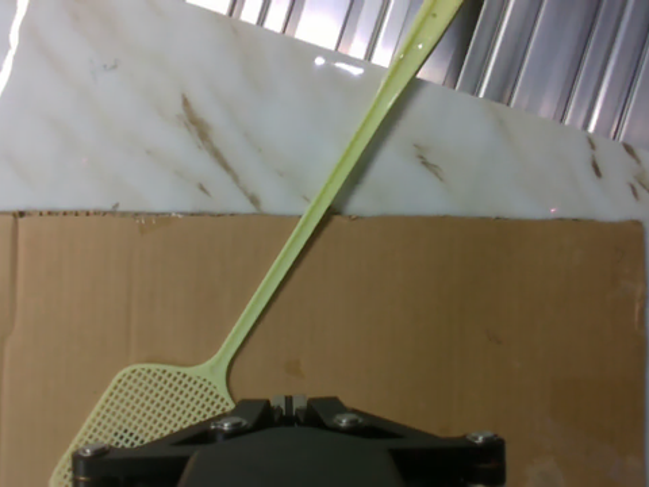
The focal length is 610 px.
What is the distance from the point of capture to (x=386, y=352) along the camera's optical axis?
420mm

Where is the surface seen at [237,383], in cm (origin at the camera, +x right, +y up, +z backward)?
(-6.0, -9.5, -41.5)

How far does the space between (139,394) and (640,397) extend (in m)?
0.34

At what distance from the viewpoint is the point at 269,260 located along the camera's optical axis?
1.369 feet

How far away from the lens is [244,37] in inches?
16.61

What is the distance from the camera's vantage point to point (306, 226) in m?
0.42

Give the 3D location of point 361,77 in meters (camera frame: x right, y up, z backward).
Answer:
(0.026, 0.115, -0.426)

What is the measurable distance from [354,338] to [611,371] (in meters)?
0.18

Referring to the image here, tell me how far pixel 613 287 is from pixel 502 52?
179mm

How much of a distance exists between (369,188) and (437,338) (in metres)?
0.11

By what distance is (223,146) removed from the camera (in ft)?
1.38

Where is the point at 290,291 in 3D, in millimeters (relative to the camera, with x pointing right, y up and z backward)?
(-24, -33, -418)

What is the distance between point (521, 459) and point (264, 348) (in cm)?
18.9

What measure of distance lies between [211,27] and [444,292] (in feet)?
0.80

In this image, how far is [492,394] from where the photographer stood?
422 mm

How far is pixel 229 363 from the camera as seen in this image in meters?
0.41

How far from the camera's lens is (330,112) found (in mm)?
425

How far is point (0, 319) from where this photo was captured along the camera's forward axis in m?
0.41
